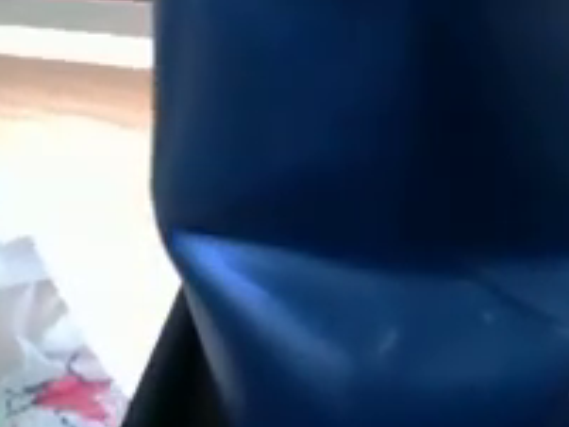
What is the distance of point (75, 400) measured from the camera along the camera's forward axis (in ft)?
1.658

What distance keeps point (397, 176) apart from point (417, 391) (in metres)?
0.014

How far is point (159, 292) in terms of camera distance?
20.44 inches

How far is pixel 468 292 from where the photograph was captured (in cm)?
5.5

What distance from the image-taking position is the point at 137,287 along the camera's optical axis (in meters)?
0.518

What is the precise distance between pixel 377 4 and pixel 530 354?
0.92 inches

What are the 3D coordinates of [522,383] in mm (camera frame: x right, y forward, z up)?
(15, 57, -11)

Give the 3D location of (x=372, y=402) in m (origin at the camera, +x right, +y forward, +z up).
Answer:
(0.005, 0.058, -0.012)

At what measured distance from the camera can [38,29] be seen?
60.2 cm

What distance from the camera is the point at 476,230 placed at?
0.174 feet

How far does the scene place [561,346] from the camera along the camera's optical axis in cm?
5.6

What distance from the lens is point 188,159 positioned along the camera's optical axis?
0.186ft

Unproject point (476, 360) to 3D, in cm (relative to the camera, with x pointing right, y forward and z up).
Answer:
(1.2, 5.6, -0.9)

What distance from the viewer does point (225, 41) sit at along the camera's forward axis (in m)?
0.052
